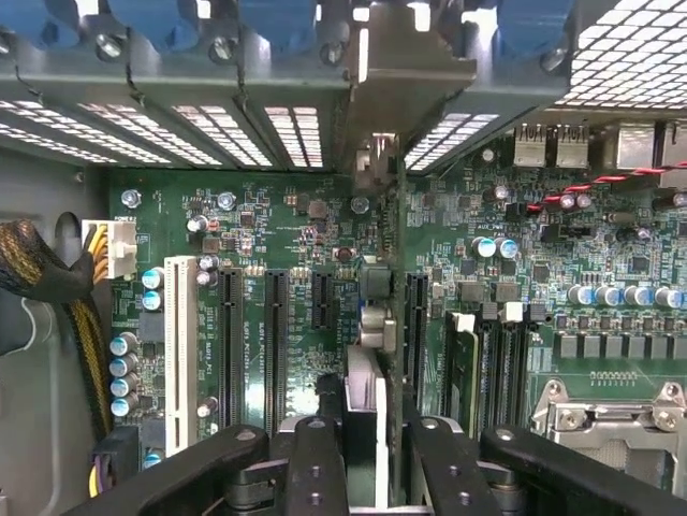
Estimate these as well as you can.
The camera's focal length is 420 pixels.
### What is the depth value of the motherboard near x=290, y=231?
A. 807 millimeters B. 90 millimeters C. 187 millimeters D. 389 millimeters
C.

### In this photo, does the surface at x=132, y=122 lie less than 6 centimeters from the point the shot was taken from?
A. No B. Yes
A.

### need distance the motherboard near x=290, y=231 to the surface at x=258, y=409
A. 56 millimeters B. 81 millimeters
B.

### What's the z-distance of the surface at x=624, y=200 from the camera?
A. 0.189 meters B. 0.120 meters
A.

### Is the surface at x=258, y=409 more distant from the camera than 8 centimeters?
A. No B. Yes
B.

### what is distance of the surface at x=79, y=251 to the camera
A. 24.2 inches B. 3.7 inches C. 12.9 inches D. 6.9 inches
D.

